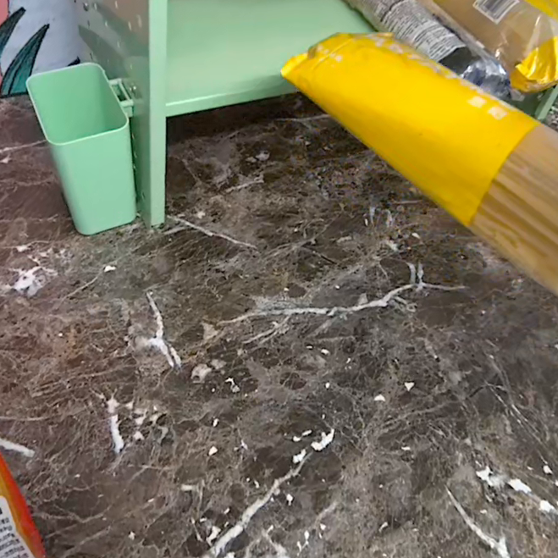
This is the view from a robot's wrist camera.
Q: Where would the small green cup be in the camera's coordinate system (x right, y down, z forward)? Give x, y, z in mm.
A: (-169, -129, 481)
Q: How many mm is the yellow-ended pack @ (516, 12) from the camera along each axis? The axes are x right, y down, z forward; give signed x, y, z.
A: (204, -207, 486)
